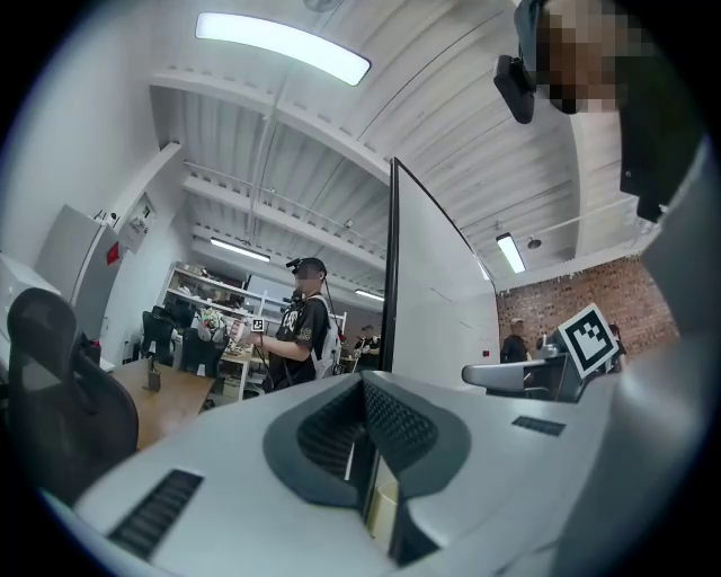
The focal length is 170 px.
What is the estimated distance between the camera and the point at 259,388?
2.77m

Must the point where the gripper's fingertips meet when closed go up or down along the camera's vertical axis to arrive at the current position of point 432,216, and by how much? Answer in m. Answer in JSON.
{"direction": "up", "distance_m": 0.284}

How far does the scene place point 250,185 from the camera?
6.602ft

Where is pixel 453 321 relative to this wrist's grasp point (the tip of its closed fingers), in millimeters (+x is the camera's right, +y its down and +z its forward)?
(262, 51, 345)

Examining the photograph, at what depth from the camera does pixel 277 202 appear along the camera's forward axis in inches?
94.17

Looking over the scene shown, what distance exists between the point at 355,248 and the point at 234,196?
231.6cm

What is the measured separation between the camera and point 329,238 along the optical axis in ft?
9.94

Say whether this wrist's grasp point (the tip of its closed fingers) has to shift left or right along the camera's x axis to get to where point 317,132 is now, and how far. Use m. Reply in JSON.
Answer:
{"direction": "left", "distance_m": 0.402}

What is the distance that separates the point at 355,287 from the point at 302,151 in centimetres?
393.6

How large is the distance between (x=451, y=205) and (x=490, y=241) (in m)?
1.24

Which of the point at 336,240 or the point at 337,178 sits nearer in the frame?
the point at 337,178

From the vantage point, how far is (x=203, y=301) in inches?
107.49

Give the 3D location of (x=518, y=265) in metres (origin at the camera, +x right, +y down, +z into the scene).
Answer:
(2.717, -0.358, 2.301)

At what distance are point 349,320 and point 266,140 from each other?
4898 millimetres

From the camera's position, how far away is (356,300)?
514.8cm

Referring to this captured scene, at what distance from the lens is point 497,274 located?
11.133 ft

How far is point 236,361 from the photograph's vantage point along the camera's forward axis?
6.869 feet

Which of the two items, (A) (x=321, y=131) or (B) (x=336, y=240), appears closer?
(A) (x=321, y=131)

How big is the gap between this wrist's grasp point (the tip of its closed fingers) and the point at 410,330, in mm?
218

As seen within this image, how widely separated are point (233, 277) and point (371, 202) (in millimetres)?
4842

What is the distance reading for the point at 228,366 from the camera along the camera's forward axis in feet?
8.94

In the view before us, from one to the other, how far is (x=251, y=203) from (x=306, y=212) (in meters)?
0.87

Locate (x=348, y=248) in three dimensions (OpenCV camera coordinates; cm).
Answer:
(-23.4, -73.2, 324.5)

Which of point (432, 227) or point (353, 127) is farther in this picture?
point (353, 127)

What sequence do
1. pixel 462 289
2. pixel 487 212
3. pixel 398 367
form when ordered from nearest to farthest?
pixel 398 367 < pixel 462 289 < pixel 487 212

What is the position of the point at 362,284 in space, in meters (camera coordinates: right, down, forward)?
(0.044, -0.050, 5.221)

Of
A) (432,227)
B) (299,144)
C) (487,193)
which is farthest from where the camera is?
(487,193)
